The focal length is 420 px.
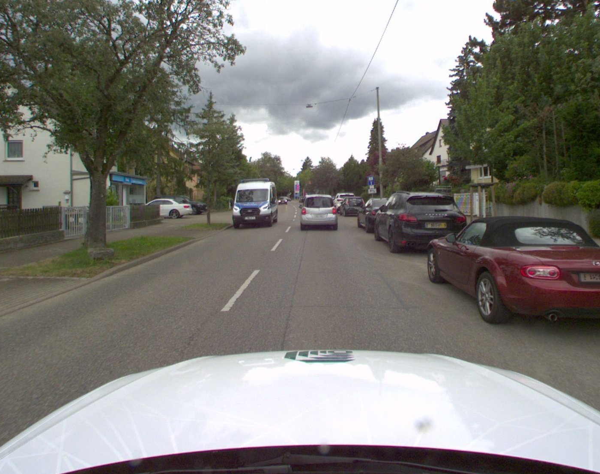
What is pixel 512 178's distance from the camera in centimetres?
1813

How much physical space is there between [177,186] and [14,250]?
3830 cm

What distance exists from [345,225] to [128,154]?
10.8 meters

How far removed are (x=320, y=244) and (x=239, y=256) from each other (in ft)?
8.99

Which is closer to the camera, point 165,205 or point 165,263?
point 165,263

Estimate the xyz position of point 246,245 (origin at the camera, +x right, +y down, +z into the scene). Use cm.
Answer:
(-167, 24, 1331)

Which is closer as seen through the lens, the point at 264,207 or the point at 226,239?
the point at 226,239

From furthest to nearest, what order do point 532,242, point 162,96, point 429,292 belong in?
point 162,96 > point 429,292 > point 532,242

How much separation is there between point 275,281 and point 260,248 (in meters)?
5.08

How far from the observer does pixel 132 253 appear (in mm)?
11565

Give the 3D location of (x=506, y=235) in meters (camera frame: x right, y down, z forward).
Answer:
(2.57, -0.02, 5.11)

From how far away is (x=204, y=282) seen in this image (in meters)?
7.81

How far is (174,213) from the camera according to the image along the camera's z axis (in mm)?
29607

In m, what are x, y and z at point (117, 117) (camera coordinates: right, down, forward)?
(-4.80, -3.12, 10.87)

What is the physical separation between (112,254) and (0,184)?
73.3ft

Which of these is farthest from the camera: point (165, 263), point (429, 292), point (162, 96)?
point (162, 96)

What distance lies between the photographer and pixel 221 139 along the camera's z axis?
21421mm

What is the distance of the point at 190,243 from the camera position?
15010 mm

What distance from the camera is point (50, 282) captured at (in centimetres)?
839

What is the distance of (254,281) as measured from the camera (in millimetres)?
7551

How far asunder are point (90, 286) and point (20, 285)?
3.95ft

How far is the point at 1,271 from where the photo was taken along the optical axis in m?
9.36

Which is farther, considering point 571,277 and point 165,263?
point 165,263
